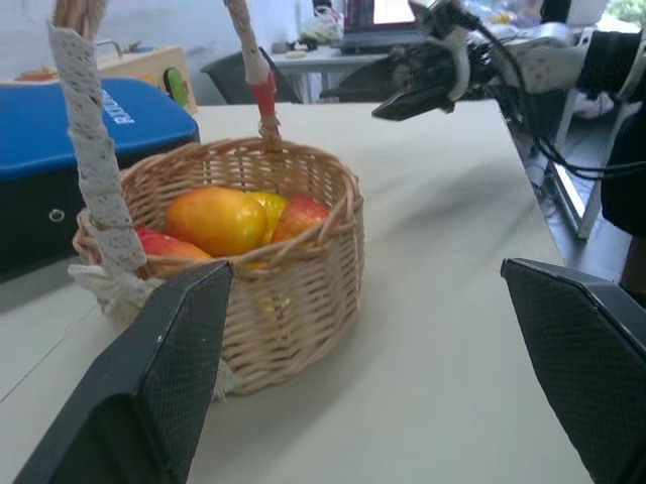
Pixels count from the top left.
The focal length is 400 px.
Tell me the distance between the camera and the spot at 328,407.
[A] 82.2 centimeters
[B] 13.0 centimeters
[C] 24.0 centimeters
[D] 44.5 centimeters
[C] 24.0 centimeters

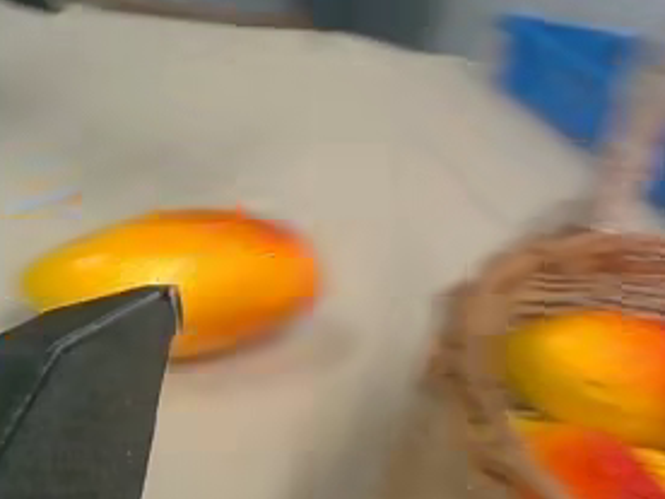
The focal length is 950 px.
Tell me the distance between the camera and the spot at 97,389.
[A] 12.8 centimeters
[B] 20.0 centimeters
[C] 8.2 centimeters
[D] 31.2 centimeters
[C] 8.2 centimeters

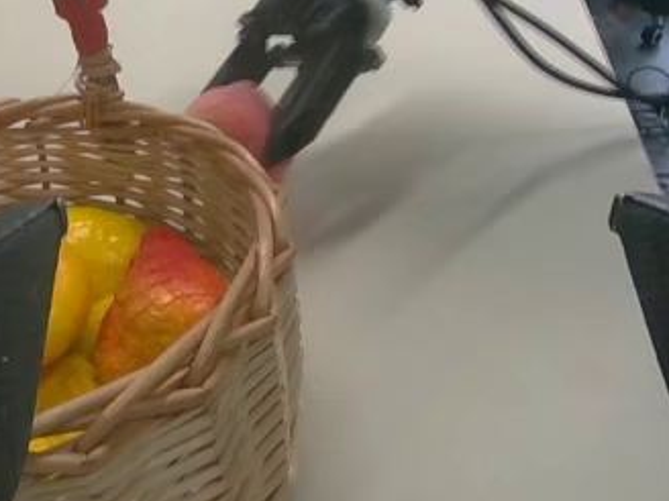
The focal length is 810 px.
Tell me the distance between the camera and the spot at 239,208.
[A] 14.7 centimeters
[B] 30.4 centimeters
[B] 30.4 centimeters

